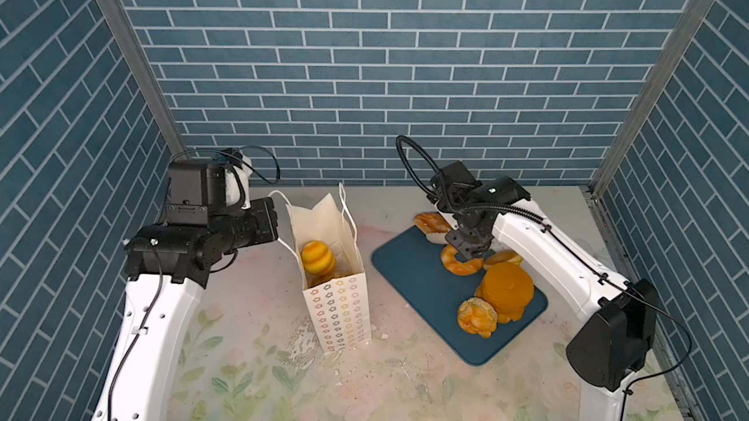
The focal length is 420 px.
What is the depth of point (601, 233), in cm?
118.5
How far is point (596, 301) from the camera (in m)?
0.500
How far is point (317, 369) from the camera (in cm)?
90.0
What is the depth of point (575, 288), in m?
0.523
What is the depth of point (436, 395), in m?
0.863
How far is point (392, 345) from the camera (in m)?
0.933
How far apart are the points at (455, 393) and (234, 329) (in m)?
0.512
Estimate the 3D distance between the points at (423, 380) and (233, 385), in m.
0.397
